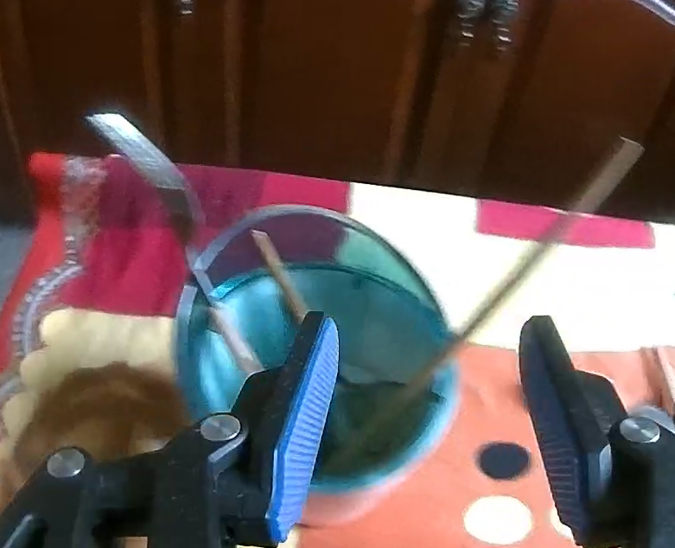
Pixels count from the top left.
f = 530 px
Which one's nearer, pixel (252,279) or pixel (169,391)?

Pixel (252,279)

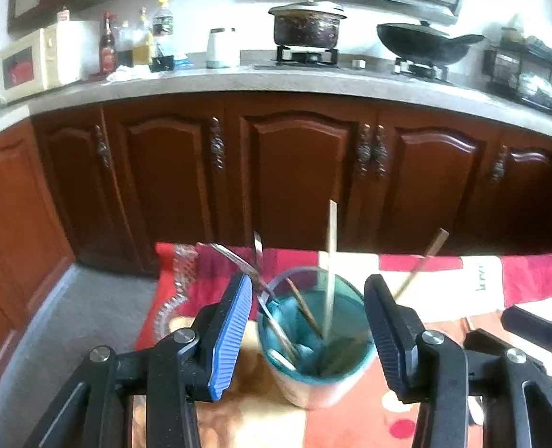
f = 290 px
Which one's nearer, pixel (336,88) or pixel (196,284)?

Pixel (196,284)

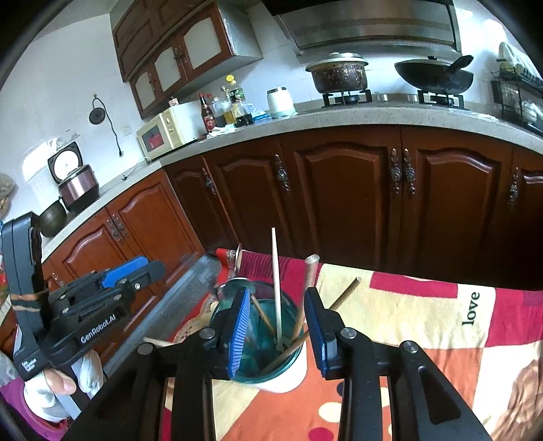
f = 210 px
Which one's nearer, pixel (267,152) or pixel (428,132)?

Pixel (428,132)

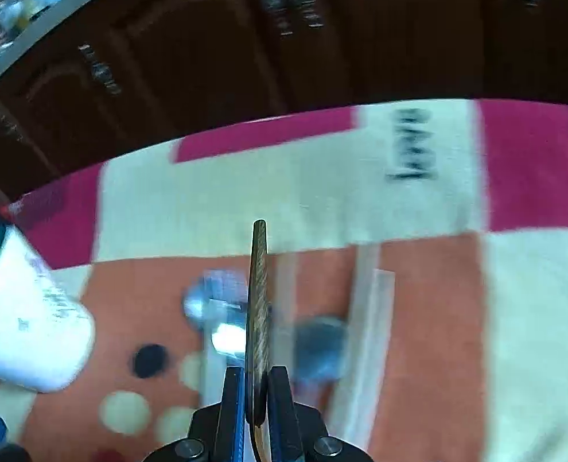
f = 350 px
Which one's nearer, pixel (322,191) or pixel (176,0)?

Pixel (322,191)

